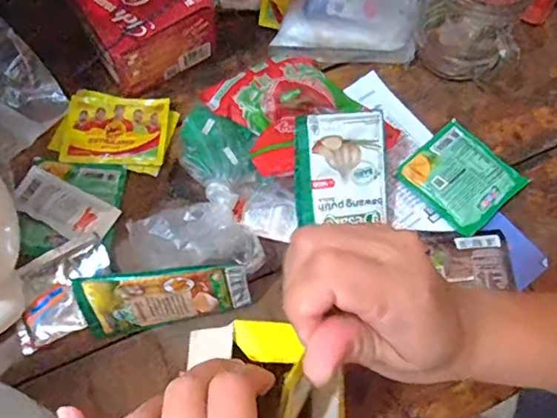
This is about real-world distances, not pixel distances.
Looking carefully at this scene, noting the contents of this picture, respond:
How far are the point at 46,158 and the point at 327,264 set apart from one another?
29.3 centimetres

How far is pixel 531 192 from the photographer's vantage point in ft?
1.357

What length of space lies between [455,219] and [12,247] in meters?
0.302

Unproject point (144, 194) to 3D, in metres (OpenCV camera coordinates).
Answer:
(-0.102, -0.011, 0.408)

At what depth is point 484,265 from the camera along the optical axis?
1.249 feet

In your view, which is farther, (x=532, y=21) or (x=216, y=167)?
(x=532, y=21)

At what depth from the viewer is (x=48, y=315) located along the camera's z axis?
1.198ft

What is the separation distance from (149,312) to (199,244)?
0.182 ft

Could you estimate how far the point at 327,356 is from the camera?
196mm

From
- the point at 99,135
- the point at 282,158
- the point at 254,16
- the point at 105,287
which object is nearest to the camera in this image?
the point at 105,287

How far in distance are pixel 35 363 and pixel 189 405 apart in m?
0.185

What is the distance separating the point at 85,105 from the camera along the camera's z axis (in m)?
0.429

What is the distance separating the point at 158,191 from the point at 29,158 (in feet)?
0.343

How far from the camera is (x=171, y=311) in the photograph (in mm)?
355

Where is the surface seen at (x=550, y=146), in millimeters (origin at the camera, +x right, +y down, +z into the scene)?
(221, -51, 437)

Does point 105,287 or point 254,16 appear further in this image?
point 254,16

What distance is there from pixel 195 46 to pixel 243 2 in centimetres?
7.4

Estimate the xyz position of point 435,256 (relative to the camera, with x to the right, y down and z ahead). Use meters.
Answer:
(0.113, 0.034, 0.388)

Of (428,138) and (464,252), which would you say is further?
(428,138)

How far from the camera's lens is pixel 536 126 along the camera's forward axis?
1.449ft

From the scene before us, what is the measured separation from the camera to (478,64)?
443mm

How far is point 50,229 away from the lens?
0.384 meters

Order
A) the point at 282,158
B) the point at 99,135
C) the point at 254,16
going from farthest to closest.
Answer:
1. the point at 254,16
2. the point at 99,135
3. the point at 282,158
